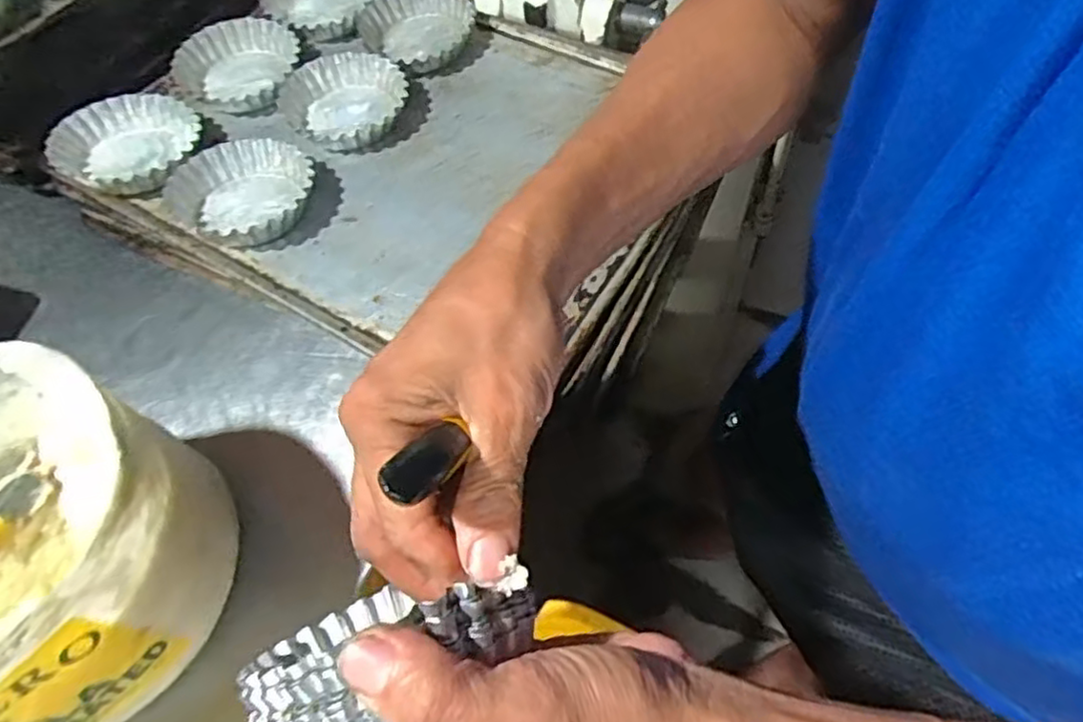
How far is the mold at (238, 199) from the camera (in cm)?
51.6
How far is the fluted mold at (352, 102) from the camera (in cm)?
57.5
